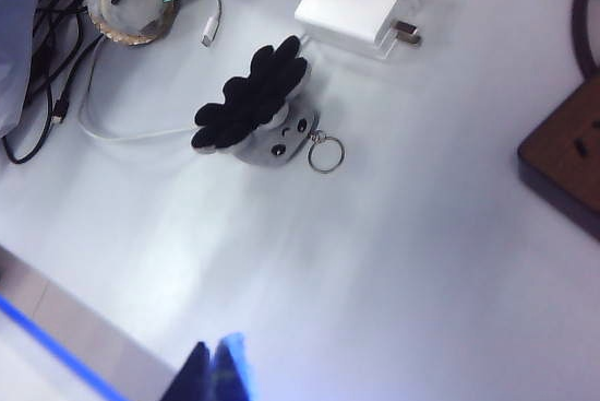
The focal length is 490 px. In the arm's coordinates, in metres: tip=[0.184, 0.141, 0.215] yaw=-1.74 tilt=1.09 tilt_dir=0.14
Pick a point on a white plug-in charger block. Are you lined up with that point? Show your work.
White plug-in charger block: pixel (355, 10)
Where the gripper would land, going straight down: (443, 383)
Gap right in the picture ≈ -0.015 m
Gap up in the picture ≈ 0.213 m
Picture right, in the arm's axes = (cos(yaw), sin(yaw)) = (cos(-1.74), sin(-1.74)) = (-0.168, -0.986)
Picture up, in the arm's axes = (-sin(yaw), cos(yaw)) = (0.986, -0.168)
Move = gap right × picture right + gap up × picture up = -0.015 × (-0.168, -0.986) + 0.213 × (0.986, -0.168) = (0.213, -0.021) m
Target = tip + move = (0.184, 0.141) + (0.213, -0.021) = (0.397, 0.120) m
Distance to move = √(0.213² + (-0.021)²) = 0.214 m
Lined up (within 0.02 m)? 0.214 ≥ 0.02, so no
